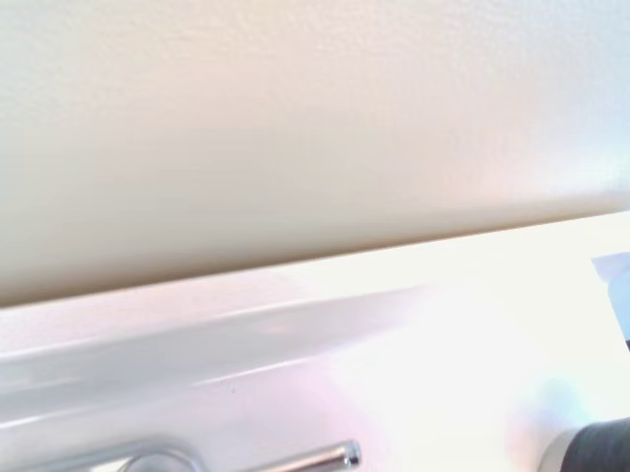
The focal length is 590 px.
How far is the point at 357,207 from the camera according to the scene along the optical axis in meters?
0.247

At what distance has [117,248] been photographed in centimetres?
22.2

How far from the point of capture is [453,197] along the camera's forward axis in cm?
26.2

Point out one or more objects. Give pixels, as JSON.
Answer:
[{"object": "chrome lever", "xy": [320, 458]}]

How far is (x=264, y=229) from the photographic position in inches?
9.42

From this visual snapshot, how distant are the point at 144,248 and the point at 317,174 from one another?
72mm

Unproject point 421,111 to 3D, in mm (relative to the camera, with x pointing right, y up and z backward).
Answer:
(37, 48, -220)

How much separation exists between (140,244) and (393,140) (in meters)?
0.104

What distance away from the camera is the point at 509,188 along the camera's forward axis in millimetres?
270

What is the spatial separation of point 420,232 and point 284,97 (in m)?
0.105

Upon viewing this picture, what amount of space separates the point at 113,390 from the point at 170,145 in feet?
0.357

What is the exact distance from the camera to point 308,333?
26.2 centimetres

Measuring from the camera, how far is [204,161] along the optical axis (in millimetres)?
205

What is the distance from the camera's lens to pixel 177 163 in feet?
0.664

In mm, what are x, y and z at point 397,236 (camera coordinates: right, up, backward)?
(34, 1, -269)

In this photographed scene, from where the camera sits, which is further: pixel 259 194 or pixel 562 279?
pixel 562 279

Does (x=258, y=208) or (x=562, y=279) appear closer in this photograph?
(x=258, y=208)
